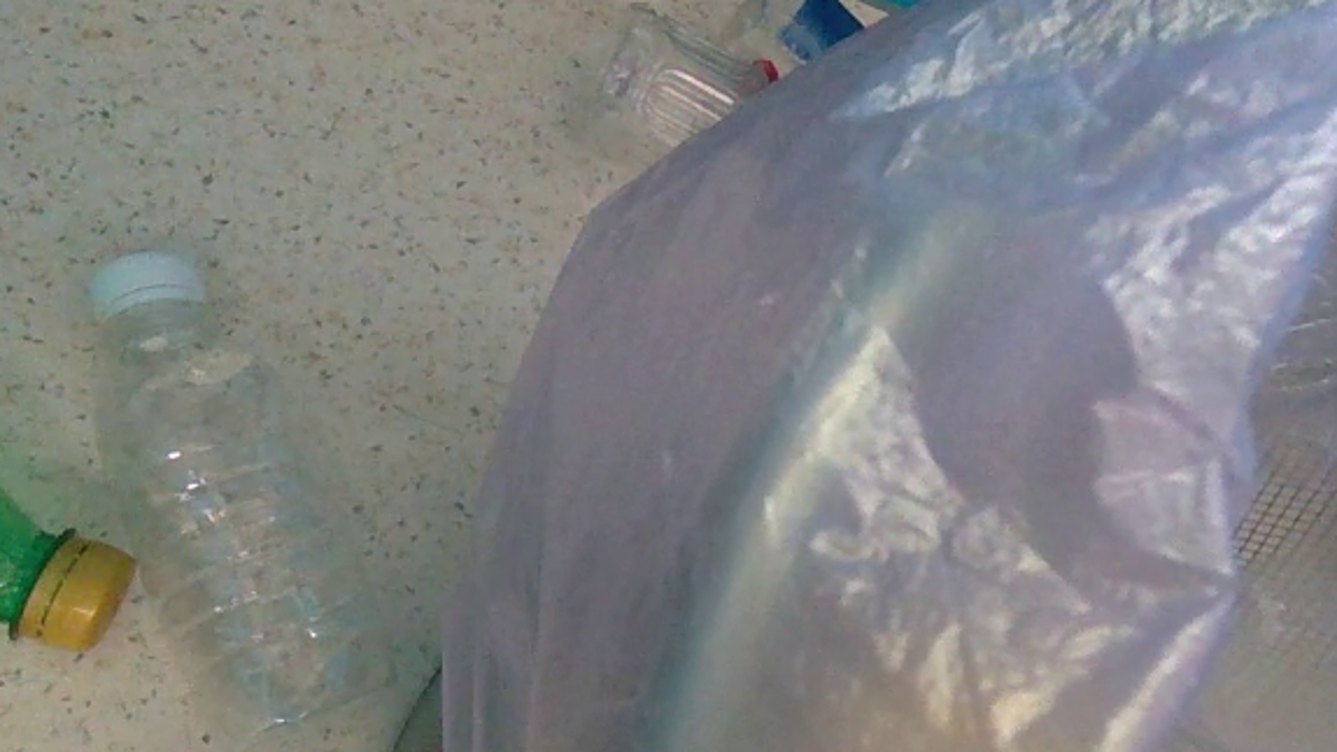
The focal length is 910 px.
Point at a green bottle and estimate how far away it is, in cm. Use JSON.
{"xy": [54, 587], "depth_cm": 23.9}
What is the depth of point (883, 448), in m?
0.06
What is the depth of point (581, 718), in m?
0.07
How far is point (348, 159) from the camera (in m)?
0.35
